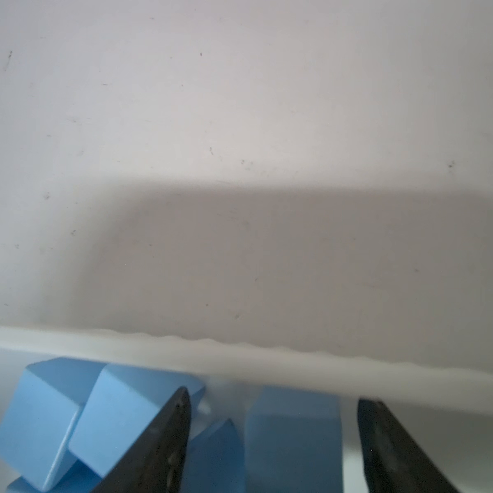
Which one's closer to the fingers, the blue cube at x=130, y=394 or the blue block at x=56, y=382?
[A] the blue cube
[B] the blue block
[A]

